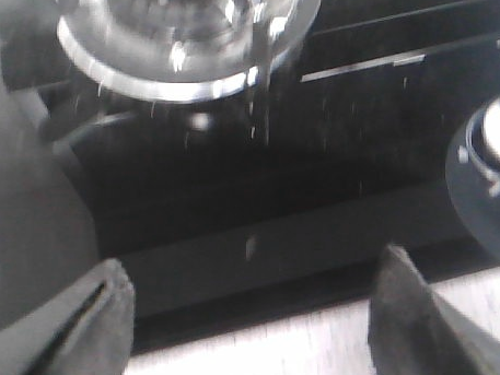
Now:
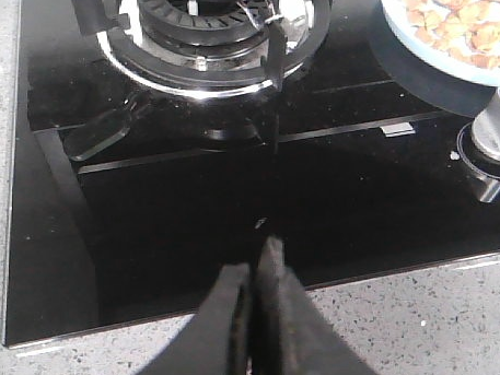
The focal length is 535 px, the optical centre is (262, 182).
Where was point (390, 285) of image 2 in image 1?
hidden
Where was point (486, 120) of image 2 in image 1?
[499, 116]
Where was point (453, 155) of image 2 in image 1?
[462, 151]
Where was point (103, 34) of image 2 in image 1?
[61, 19]
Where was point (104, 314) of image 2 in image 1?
hidden
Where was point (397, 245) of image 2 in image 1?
hidden
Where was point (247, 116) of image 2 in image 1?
[233, 113]
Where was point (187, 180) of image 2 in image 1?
[168, 195]
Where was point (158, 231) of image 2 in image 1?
[137, 257]
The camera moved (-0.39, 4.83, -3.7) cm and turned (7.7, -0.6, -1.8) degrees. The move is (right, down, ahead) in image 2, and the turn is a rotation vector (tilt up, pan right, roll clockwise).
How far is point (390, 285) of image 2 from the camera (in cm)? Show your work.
In image 1: hidden, so can't triangulate
Depth ≈ 31.1 cm
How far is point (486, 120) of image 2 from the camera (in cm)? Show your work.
In image 1: (499, 116)
Lens distortion: small
Without the rotation = (499, 116) rotated by (-7.7, 0.6, 1.8) degrees = (505, 196)
Shift in y = 196 - 120 = 76 px
Pixels from centre = 196 - 182 = 14 px
Depth = (focal length · move down - pixels from centre · move ahead) / shift = (535 · 4.83 - 14 · (-3.7)) / 76 = (2584.05 - (-51.8)) / 76 = 2635.85 / 76 = 34.7 cm
